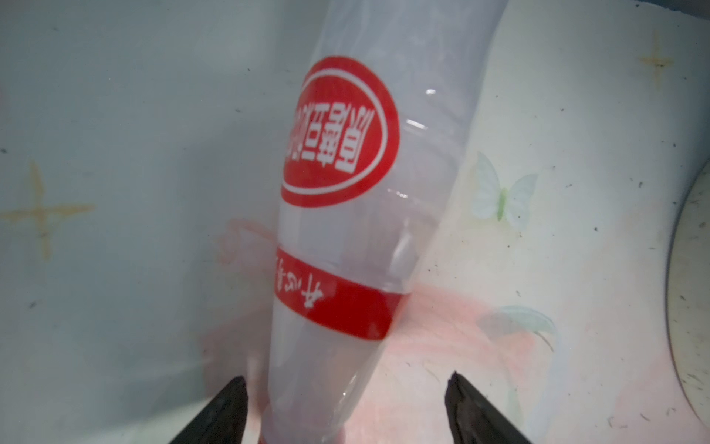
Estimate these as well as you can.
[request] What's the left-right separation from the fingertips to the bottle?
[reply] Right by 0.01 meters
[request] What's the left-right separation from the fingertips to the faint butterfly?
[reply] Right by 0.08 meters
[request] Is the faint butterfly still farther away than 0.03 meters along the line the tool tip is pointing?
[reply] Yes
[request] In the tool frame, what's the up-or-down component of the offset to the bottle from the tool axis?
[reply] Up by 0.09 meters
